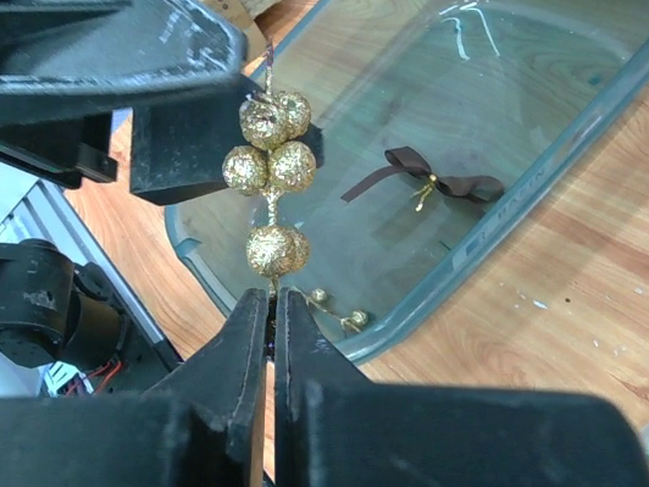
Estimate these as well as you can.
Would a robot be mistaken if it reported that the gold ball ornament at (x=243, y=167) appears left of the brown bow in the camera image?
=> no
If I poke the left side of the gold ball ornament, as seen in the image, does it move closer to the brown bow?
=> yes
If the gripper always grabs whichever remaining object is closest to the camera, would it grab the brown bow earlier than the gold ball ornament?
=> no
